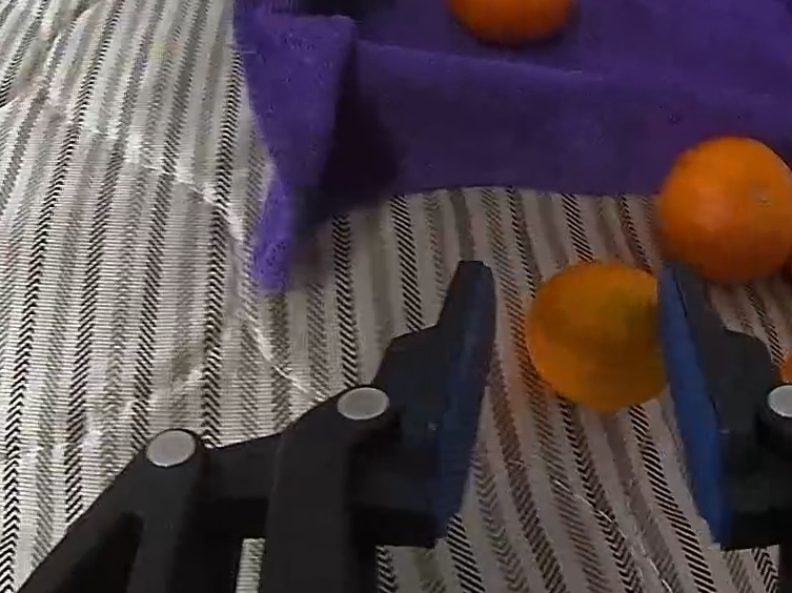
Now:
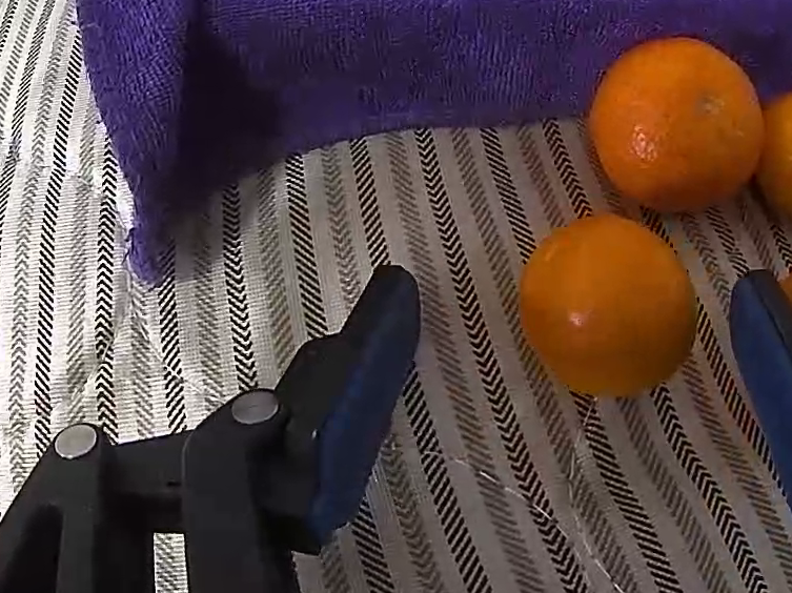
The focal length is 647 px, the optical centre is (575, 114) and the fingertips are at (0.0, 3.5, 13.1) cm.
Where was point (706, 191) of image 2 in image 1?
[749, 267]
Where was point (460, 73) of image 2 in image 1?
[552, 144]
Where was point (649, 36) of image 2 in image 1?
[713, 132]
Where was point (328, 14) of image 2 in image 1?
[452, 79]
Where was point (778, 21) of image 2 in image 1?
out of view
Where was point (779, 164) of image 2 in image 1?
out of view
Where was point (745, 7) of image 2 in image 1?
[787, 115]
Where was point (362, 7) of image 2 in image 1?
[479, 77]
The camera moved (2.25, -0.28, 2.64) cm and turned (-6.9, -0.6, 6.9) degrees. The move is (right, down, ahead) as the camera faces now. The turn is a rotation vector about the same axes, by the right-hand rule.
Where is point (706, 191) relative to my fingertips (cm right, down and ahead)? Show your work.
Match in image 1: (749, 267)
Lens distortion: too large to triangulate
Depth by eye ≈ 13.8 cm
Right of the camera = (x − centre x) × depth ÷ focal length = (706 − 575) × 13.8 ÷ 647 = 2.8 cm
Down from the camera = (y − centre y) × depth ÷ focal length = (191 − 114) × 13.8 ÷ 647 = 1.6 cm
From the fingertips = (right, down, depth) − fingertips = (2.8, 1.6, 13.8) − (0.0, 3.5, 13.1) = (2.8, -1.9, 0.7) cm
Between the fingers? maybe
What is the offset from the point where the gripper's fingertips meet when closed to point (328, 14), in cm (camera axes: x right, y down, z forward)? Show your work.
Match in image 1: (452, 79)
Lens distortion: too large to triangulate
Depth by eye ≈ 12.1 cm
Right of the camera ≈ -4.9 cm
Down from the camera ≈ -2.0 cm
From the fingertips = (right, down, depth) − fingertips = (-4.9, -2.0, 12.1) − (0.0, 3.5, 13.1) = (-4.9, -5.5, -1.0) cm
Between the fingers? no
